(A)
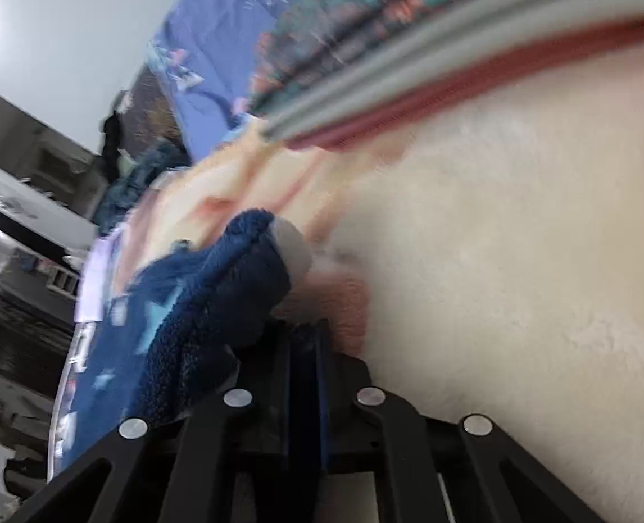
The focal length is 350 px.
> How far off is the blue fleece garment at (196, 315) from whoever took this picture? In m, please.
approx. 0.09 m
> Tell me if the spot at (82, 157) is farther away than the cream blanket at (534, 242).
yes
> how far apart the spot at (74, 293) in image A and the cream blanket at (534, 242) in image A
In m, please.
approx. 4.72 m
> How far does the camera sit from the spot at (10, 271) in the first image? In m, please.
approx. 3.01 m
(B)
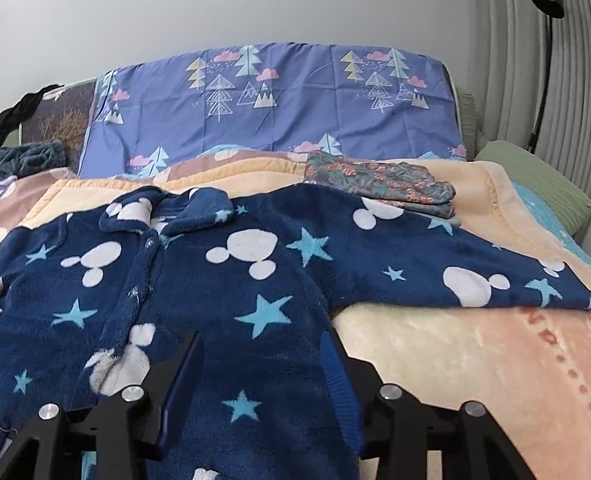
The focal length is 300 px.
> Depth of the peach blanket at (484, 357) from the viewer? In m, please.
approx. 0.21 m
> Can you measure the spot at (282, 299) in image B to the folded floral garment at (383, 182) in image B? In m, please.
approx. 0.24 m
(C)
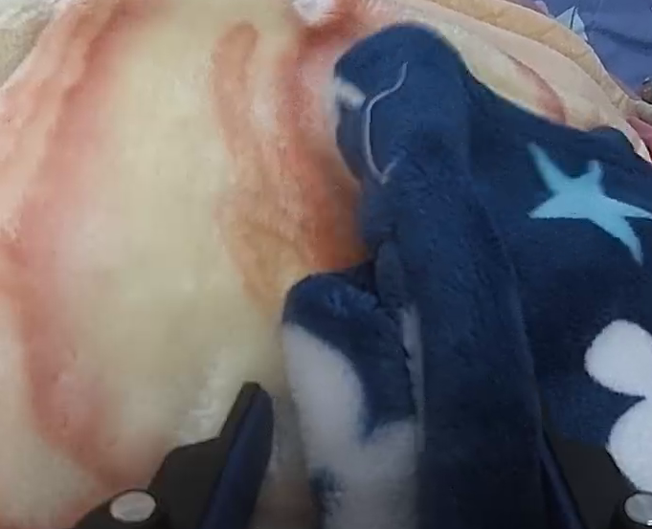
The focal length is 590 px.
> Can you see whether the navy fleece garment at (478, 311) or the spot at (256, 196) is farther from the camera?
the spot at (256, 196)
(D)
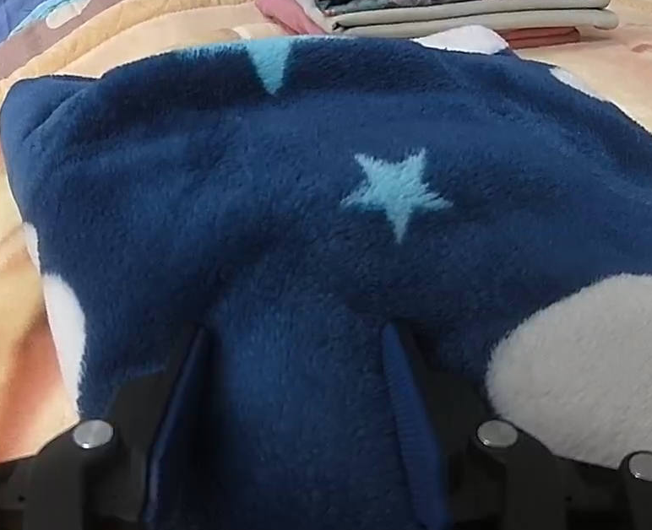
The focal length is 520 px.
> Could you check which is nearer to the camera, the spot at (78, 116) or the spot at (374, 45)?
the spot at (78, 116)
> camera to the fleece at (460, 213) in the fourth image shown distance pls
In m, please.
approx. 0.12 m
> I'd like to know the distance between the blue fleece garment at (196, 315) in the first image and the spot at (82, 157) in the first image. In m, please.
approx. 4.31 m
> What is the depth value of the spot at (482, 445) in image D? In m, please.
approx. 0.07 m
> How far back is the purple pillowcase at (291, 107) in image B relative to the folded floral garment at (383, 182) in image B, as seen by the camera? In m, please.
approx. 0.60 m
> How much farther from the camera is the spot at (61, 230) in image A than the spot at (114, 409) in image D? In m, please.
2.68 m
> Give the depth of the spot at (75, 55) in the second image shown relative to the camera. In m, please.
approx. 0.92 m
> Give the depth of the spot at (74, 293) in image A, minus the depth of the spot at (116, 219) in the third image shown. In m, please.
3.42 m
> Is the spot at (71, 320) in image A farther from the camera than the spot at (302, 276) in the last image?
yes
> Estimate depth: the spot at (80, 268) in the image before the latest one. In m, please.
approx. 0.11 m
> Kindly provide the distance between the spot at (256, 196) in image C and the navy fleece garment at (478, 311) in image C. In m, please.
approx. 0.07 m
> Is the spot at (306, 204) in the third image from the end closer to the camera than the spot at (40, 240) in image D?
no
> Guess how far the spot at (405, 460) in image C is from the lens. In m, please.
approx. 0.09 m
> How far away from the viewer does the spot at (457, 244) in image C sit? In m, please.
approx. 0.11 m
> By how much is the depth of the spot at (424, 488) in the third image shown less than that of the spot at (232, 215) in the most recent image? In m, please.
0.03 m
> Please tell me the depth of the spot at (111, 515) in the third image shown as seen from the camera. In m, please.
approx. 0.07 m
